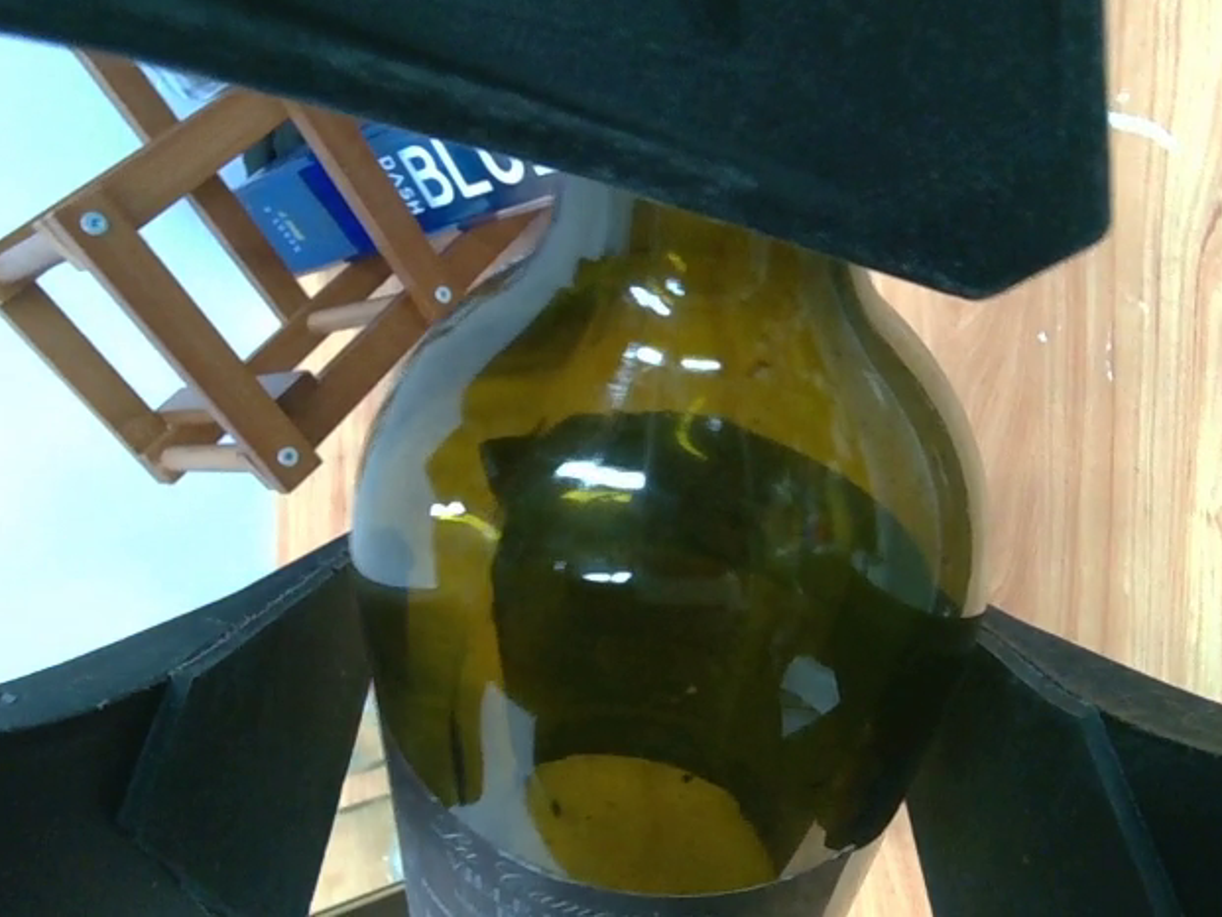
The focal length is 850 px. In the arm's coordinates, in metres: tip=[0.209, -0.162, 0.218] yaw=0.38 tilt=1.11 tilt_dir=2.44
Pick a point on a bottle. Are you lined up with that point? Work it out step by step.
Bottle: pixel (664, 544)
Where the gripper would land, going straight down: (1032, 531)
Offset right in the picture ≈ 0.049 m (measured in the arm's xy plane; from this camera angle, the point appears left of the landing spot)
Offset up in the picture ≈ 0.006 m
Picture right, in the arm's axes = (cos(yaw), sin(yaw)) = (cos(0.38), sin(0.38)) = (0.929, 0.371)
Picture up, in the arm's axes = (-sin(yaw), cos(yaw)) = (-0.371, 0.929)
Move = offset right × picture right + offset up × picture up = 0.049 × (0.929, 0.371) + 0.006 × (-0.371, 0.929) = (0.043, 0.024) m
Target = tip + move = (0.209, -0.162) + (0.043, 0.024) = (0.252, -0.138) m
Length of the move = √(0.043² + 0.024²) = 0.049 m
Lined up (within 0.02 m)? 0.049 ≥ 0.02, so no
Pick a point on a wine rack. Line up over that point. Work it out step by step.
Wine rack: pixel (256, 406)
Where the gripper would land, going straight down: (1032, 531)
Offset right in the picture ≈ -0.225 m
Offset up in the picture ≈ 0.041 m
Picture right, in the arm's axes = (cos(yaw), sin(yaw)) = (cos(0.38), sin(0.38)) = (0.929, 0.371)
Picture up, in the arm's axes = (-sin(yaw), cos(yaw)) = (-0.371, 0.929)
Move = offset right × picture right + offset up × picture up = -0.225 × (0.929, 0.371) + 0.041 × (-0.371, 0.929) = (-0.224, -0.045) m
Target = tip + move = (0.209, -0.162) + (-0.224, -0.045) = (-0.015, -0.207) m
Length of the move = √((-0.224)² + (-0.045)²) = 0.228 m
Already lined up (within 0.02 m)? 0.228 ≥ 0.02, so no
